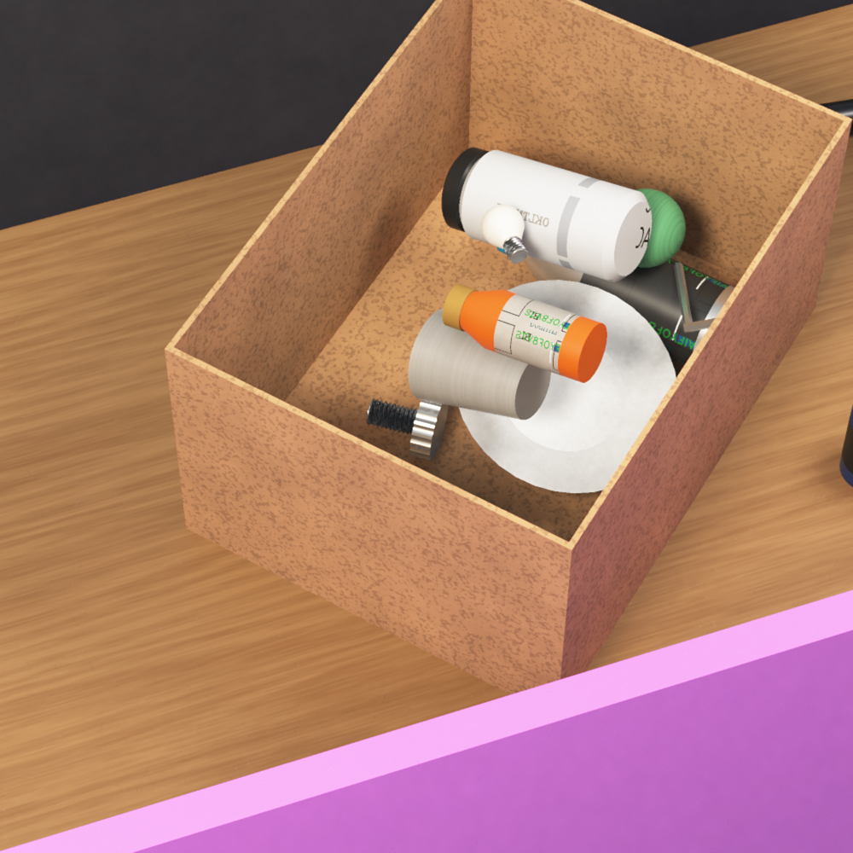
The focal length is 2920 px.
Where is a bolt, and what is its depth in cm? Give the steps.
Pixel: (412, 423)
Edges: (367, 416), (442, 433)
Size in the image = √((442 - 367)² + (433 - 416)²) = 77 px
Physical size ≈ 5.5 cm
Distance = focal length × physical size / size in the image = 2920 × 5.5 / 77 = 208.6 cm
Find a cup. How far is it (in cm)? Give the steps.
Pixel: (472, 374)
Edges: (414, 343), (533, 415)
Size in the image = √((533 - 414)² + (415 - 343)²) = 139 px
Physical size ≈ 9.6 cm
Distance = focal length × physical size / size in the image = 2920 × 9.6 / 139 = 201.7 cm
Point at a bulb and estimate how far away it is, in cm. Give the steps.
Pixel: (505, 231)
Edges: (487, 211), (526, 250)
Size in the image = √((526 - 487)² + (250 - 211)²) = 55 px
Physical size ≈ 4.0 cm
Distance = focal length × physical size / size in the image = 2920 × 4.0 / 55 = 212.4 cm
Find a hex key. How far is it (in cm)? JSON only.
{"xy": [685, 303], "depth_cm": 208.0}
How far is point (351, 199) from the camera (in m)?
2.064
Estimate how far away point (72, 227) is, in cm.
221.7
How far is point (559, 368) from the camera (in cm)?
194.5
